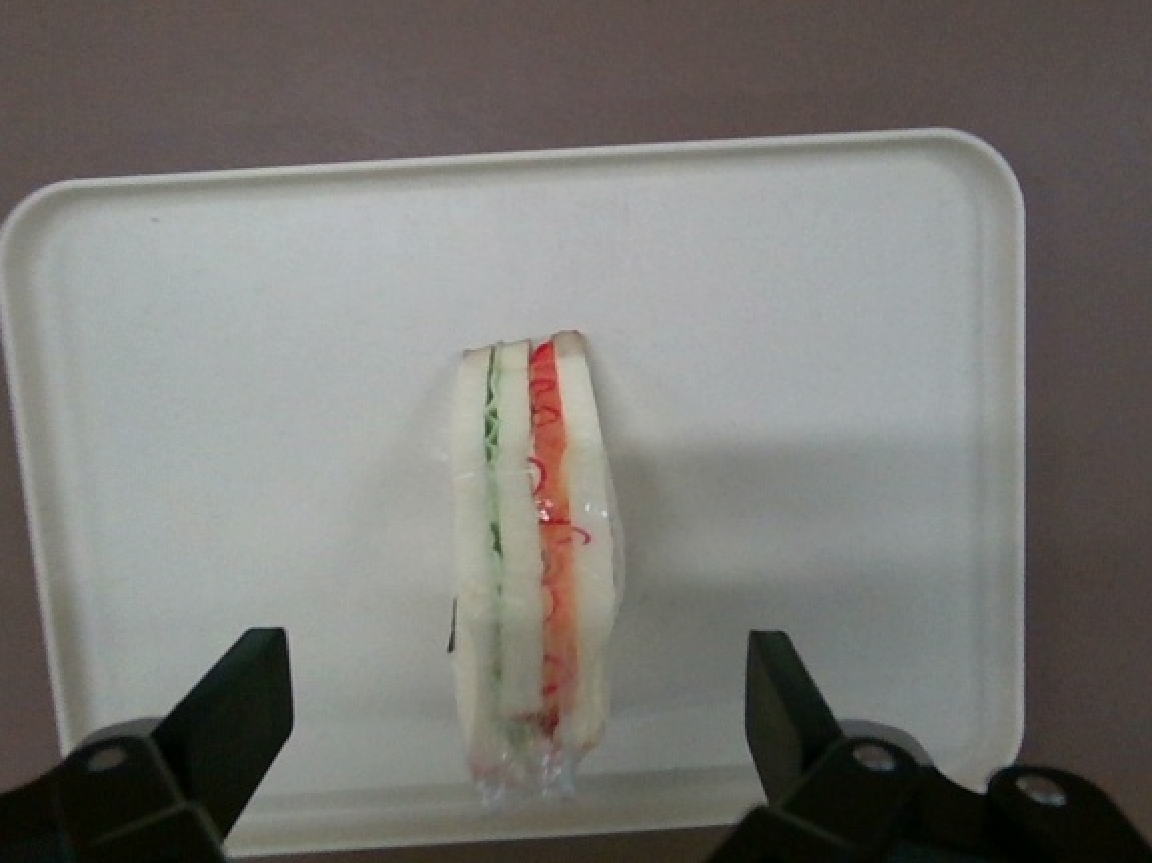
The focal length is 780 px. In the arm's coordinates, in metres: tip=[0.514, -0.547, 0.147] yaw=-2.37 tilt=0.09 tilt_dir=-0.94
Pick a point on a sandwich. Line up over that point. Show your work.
Sandwich: at (535, 573)
Going straight down, the gripper lands at: (538, 545)
Error right in the image: about -0.001 m
Error up in the image: about -0.007 m
Image right, in the arm's axes = (cos(yaw), sin(yaw)) = (cos(-2.37), sin(-2.37)) = (-0.717, -0.697)
Image up, in the arm's axes = (-sin(yaw), cos(yaw)) = (0.697, -0.717)
Move = error right * image right + error up * image up = -0.001 * (-0.717, -0.697) + (-0.007) * (0.697, -0.717) = (-0.004, 0.006) m
Goal = tip + move = (0.514, -0.547) + (-0.004, 0.006) = (0.510, -0.541) m
Distance to move = sqrt((-0.004)^2 + 0.006^2) = 0.007 m
Already lined up (within 0.02 m)? 0.007 < 0.02, so yes
